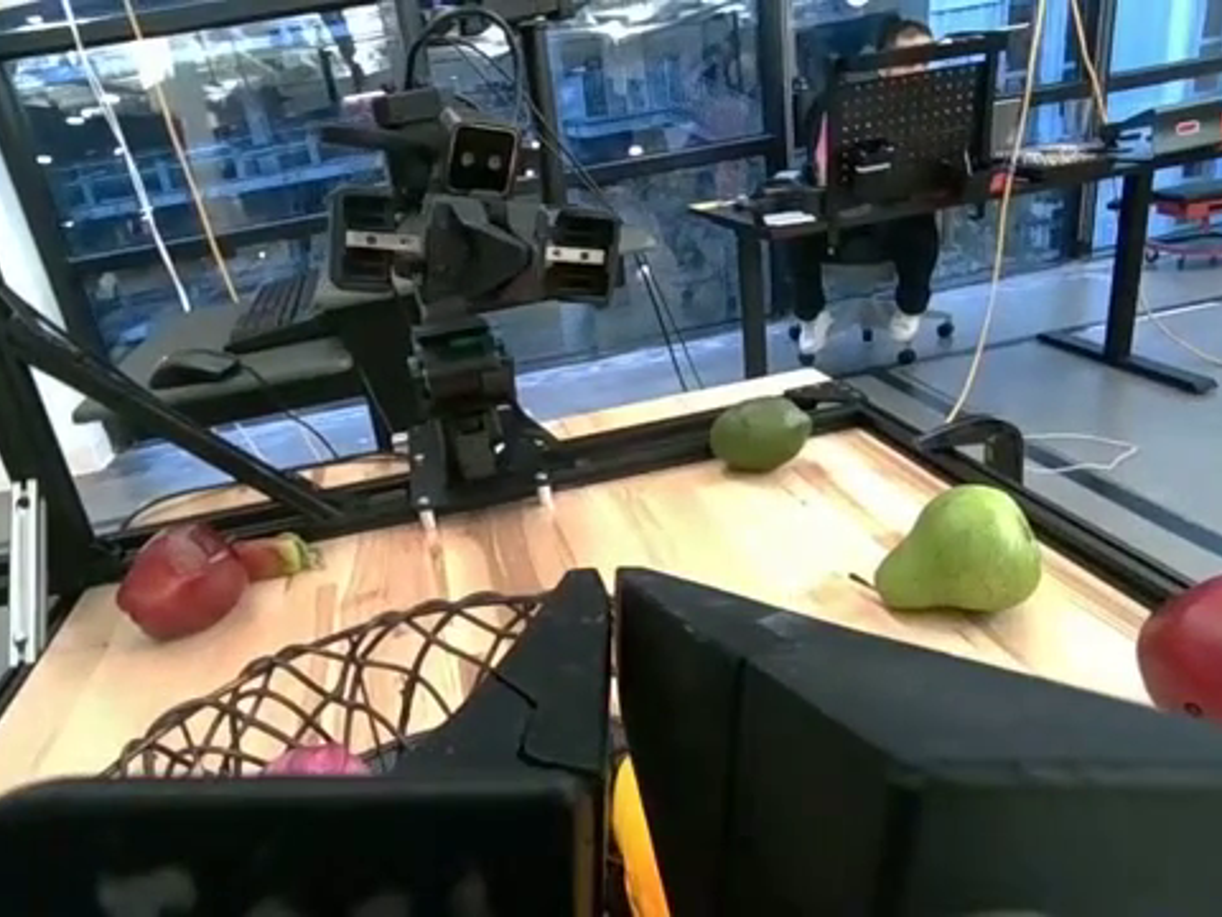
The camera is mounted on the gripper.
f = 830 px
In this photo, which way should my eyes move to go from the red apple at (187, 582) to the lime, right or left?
right
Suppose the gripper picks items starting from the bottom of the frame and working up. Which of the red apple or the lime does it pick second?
the lime
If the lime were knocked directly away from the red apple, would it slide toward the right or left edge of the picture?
right
